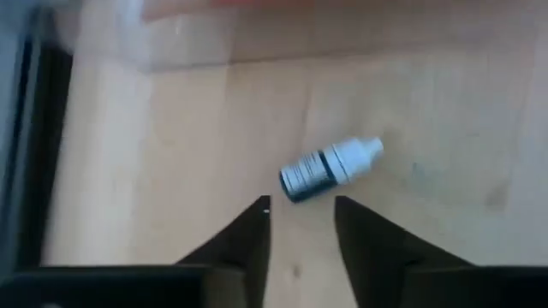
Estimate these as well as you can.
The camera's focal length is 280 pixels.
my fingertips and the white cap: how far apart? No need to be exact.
approximately 4 cm

